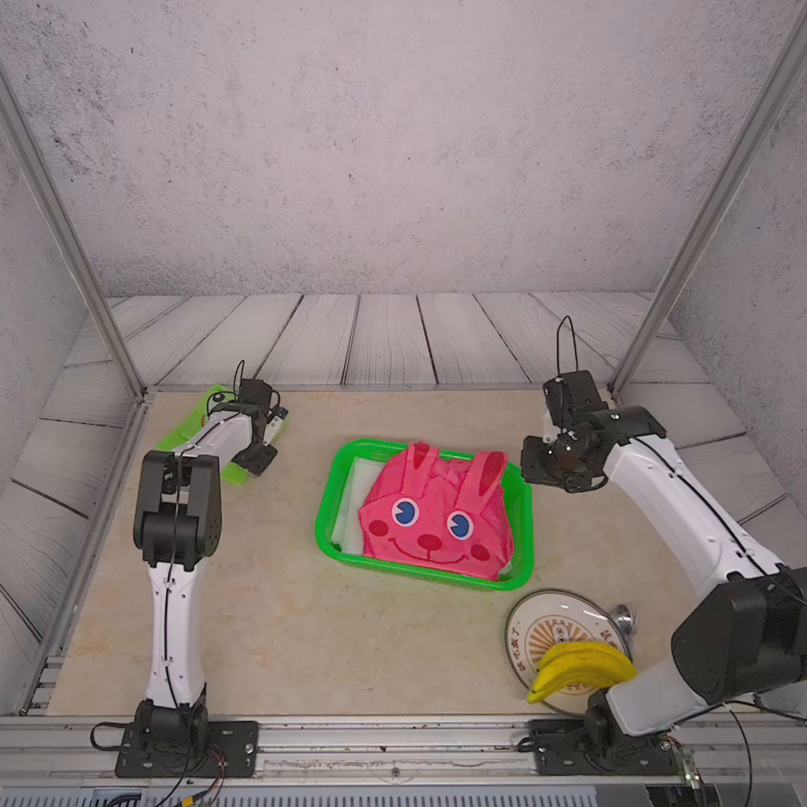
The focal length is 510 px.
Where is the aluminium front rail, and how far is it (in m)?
(294, 752), 0.758 m
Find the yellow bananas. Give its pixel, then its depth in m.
(568, 666), 0.750 m
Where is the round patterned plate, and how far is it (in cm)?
(543, 619), 86.3 cm
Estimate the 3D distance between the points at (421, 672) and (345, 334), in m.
0.706
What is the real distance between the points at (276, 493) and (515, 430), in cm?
55.7
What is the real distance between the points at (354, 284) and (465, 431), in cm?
41.1
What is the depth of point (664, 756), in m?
0.735
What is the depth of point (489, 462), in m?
0.951
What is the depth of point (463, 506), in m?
0.920
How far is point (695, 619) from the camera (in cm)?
46.0
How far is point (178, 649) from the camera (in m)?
0.636
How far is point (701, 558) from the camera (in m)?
0.470
